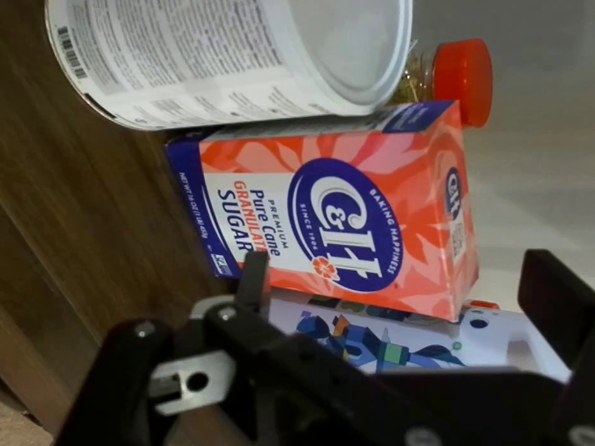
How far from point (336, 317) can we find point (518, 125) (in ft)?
1.072

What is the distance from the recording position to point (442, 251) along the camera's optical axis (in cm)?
20.3

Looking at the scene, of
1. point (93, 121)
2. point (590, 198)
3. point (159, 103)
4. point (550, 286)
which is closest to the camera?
point (550, 286)

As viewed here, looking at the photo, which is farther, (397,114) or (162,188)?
(162,188)

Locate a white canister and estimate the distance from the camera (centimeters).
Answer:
(201, 51), 17.6 centimeters

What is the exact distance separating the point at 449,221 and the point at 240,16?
0.397ft

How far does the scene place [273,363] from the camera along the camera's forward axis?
0.294 ft

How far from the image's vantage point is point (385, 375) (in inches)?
3.80

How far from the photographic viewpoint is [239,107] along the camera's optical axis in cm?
20.0

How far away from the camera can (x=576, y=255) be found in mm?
514

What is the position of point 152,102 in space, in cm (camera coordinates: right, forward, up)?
(-6.7, 21.9, 5.6)

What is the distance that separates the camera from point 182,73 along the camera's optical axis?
0.626ft

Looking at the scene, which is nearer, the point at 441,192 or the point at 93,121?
the point at 441,192

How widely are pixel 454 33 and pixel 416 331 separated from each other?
1.146 feet

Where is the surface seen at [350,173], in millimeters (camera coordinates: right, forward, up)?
(24, 209, 22)

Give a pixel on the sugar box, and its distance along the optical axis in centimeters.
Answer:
(340, 216), 22.6 centimeters

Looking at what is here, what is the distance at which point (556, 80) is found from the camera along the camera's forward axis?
0.436 meters

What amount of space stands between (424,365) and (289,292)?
0.104 m

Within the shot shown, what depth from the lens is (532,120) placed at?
0.467m
